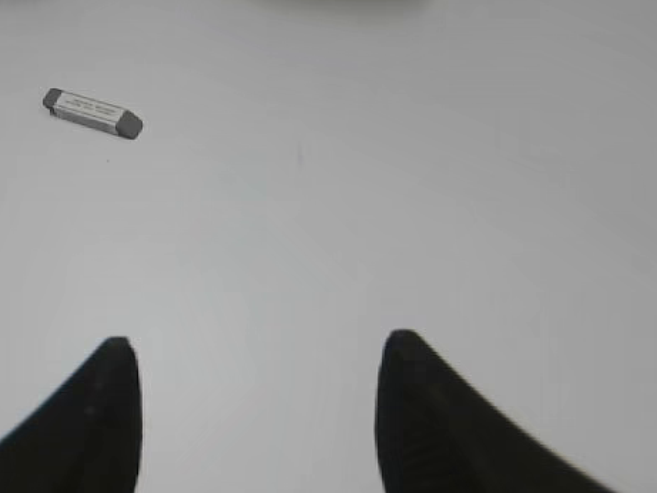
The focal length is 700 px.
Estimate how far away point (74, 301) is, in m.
0.391
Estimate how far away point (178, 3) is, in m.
0.514
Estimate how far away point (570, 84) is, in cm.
46.6
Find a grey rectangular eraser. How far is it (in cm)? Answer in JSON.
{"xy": [110, 118], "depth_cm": 44.6}
